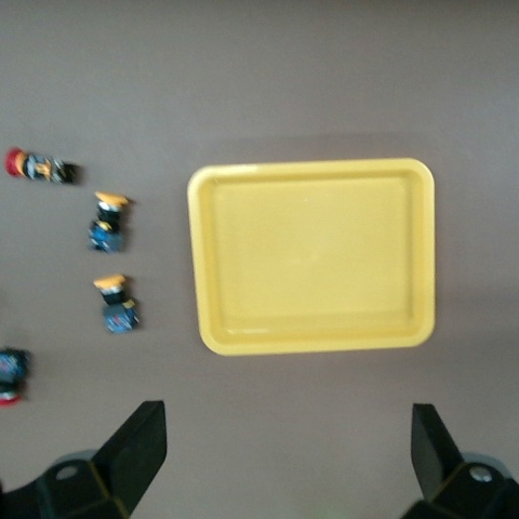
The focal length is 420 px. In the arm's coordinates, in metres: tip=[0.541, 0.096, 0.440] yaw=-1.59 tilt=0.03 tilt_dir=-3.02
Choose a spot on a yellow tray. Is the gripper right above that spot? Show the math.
Yellow tray: pixel (313, 253)
Where the gripper would land: (309, 257)
Error right in the picture ~ 0.005 m
Error up in the picture ~ 0.006 m
Picture right, in the arm's axes = (cos(yaw), sin(yaw)) = (cos(-1.59), sin(-1.59)) = (-0.019, -1.000)
Picture up, in the arm's axes = (-sin(yaw), cos(yaw)) = (1.000, -0.019)
Move = error right * picture right + error up * picture up = 0.005 * (-0.019, -1.000) + 0.006 * (1.000, -0.019) = (0.006, -0.005) m
Goal = tip + move = (0.541, 0.096) + (0.006, -0.005) = (0.547, 0.091) m
Distance to move = sqrt(0.006**2 + (-0.005)**2) = 0.008 m
Lined up (within 0.02 m)? 0.008 < 0.02, so yes
